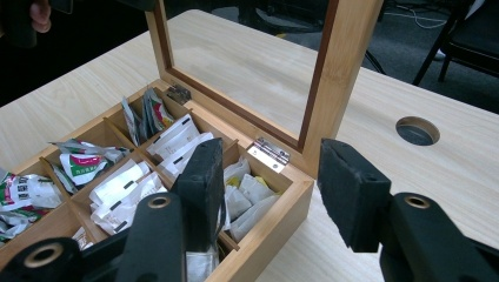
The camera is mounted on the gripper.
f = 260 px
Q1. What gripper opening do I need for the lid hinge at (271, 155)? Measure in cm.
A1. around 1.8 centimeters

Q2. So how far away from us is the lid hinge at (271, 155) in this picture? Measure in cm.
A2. around 23.0 centimeters

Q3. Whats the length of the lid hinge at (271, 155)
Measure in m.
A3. around 0.036 meters

